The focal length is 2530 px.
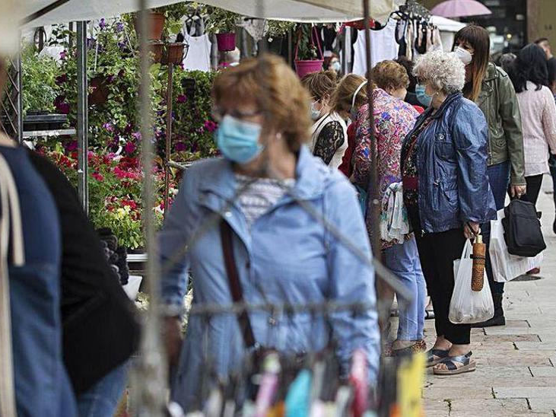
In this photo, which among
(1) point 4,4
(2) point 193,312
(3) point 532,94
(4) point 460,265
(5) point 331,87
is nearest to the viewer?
(1) point 4,4

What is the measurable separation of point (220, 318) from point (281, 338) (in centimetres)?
20

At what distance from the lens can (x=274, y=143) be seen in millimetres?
6508

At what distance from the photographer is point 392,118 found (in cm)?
1417

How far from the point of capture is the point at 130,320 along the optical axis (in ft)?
22.1

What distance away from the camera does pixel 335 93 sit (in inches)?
597

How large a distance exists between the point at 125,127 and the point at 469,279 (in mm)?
5551

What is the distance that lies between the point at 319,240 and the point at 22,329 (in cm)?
121

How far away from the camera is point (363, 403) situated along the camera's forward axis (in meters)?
5.36

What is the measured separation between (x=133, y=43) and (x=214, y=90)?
12110mm

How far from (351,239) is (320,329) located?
248 mm

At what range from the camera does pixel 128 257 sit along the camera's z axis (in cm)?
1344

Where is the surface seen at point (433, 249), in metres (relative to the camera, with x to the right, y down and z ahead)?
(0.85, 0.23, 13.76)

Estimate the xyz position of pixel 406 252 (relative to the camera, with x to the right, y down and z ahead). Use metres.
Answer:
(0.72, 0.25, 14.18)

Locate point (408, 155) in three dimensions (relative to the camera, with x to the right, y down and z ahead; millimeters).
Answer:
(708, -288, 13744)

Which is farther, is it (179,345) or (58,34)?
(58,34)

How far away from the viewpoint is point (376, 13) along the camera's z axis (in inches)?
391

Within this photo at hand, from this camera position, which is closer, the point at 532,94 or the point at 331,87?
the point at 331,87

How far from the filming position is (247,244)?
21.5 ft

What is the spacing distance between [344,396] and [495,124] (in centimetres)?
1032

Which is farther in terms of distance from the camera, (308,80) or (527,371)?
(308,80)

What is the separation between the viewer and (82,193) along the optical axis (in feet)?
43.2

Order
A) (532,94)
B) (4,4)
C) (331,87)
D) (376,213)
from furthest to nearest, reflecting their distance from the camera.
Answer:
(532,94) > (331,87) > (376,213) > (4,4)
